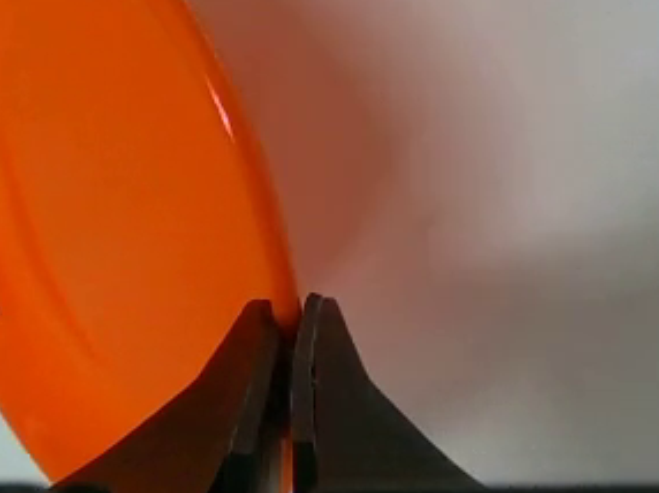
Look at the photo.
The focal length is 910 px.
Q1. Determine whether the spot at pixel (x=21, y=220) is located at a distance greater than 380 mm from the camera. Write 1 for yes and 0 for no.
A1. 0

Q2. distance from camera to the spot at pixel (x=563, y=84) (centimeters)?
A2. The depth is 16.6 cm.

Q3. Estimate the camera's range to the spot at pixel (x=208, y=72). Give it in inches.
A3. About 5.6 in from the camera.

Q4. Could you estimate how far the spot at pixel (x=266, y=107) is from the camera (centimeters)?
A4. It's roughly 21.1 cm from the lens.

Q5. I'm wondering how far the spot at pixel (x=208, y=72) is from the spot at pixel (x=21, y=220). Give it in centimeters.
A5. Just about 11.2 cm.

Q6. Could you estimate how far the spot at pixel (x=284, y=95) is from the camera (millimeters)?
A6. Depth: 206 mm.

